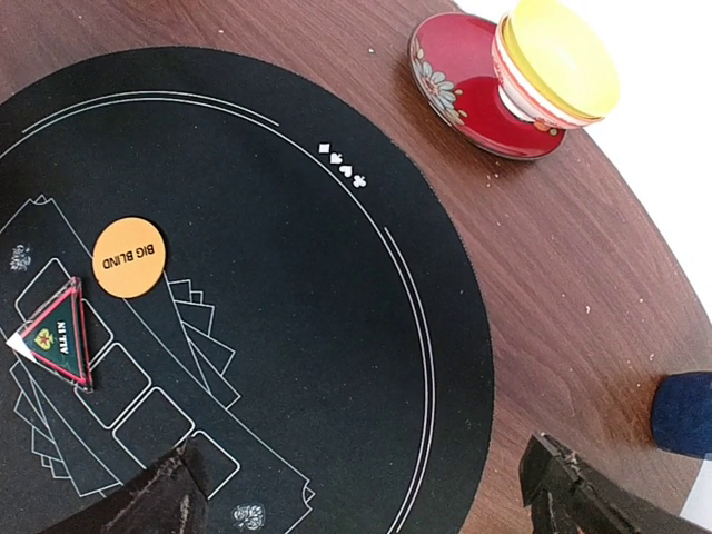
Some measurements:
does the tool need to go right to center on the smooth orange disc at <129, 256>
A) No
B) Yes
Answer:
A)
How far does the arm still need to advance before the fingertips are even with the smooth orange disc at <129, 256>?
A) 4.7 inches
B) 8.4 inches
Answer:
A)
In the wrist camera image, does the gripper need to move up or down to point straight at the smooth orange disc at <129, 256>?
A) up
B) down
Answer:
A)
